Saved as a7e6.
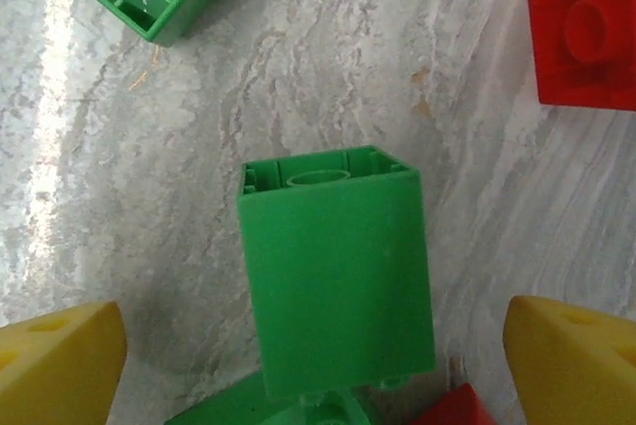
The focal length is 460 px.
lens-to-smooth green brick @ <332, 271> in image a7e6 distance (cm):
7.8
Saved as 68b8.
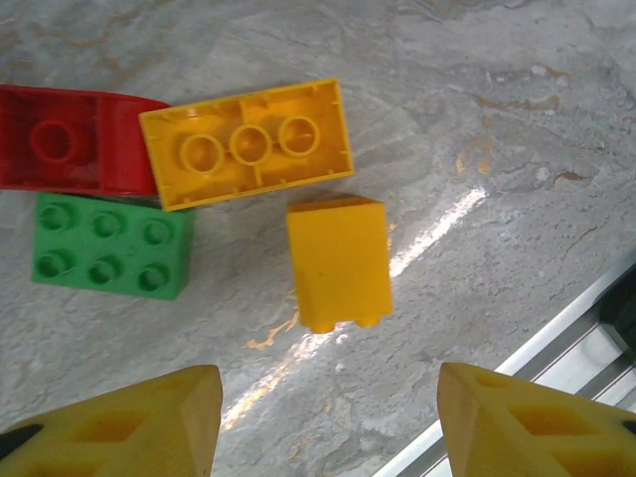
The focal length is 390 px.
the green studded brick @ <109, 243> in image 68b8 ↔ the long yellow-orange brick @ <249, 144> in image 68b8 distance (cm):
5.8
